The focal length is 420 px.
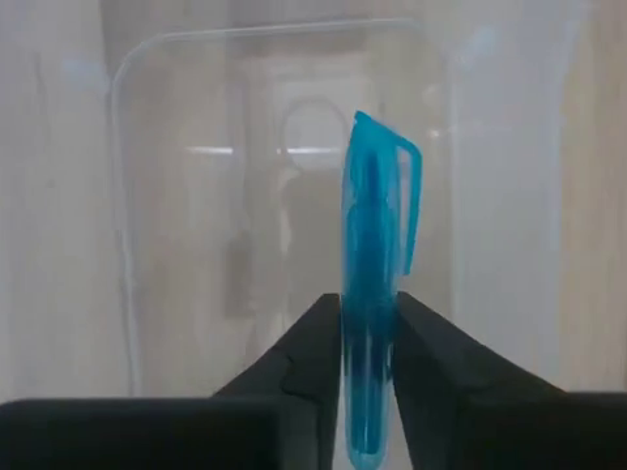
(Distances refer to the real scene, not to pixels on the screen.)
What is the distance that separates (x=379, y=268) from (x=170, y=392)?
10.6 centimetres

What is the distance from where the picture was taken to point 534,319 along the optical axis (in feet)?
0.478

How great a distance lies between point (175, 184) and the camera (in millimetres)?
153

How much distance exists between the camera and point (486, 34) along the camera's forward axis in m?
0.140

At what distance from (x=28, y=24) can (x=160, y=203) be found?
0.079m

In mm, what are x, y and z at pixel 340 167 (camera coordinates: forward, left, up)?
(147, -9, 23)

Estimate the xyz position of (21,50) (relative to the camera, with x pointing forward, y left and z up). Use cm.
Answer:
(15.4, 10.5, 6.7)

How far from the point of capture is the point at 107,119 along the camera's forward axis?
15.3 cm

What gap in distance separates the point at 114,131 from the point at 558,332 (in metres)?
0.173

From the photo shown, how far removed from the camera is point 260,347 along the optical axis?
15.4 cm

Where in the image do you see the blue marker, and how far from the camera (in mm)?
[371,261], 95 mm

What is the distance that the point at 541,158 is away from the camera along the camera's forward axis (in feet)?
0.465

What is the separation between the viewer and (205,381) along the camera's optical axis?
0.514 feet

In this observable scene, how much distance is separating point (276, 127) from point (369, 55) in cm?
4.0

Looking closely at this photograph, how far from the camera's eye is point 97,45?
0.152 meters

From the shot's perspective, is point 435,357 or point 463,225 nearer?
point 435,357

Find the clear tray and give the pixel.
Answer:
(135, 208)

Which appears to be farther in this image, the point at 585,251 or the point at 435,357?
the point at 585,251
